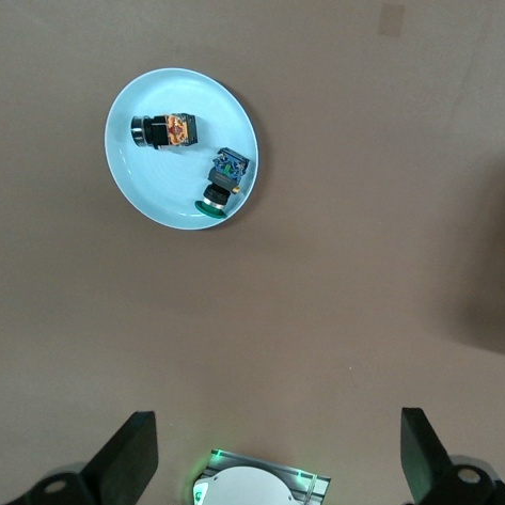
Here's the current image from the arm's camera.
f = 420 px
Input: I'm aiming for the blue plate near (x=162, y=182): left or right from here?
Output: left
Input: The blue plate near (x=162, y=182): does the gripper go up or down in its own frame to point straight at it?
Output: up
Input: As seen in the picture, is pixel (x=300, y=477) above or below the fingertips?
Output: below
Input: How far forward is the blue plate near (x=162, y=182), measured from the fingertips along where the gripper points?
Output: 361 millimeters
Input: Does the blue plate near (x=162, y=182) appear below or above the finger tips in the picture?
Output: above
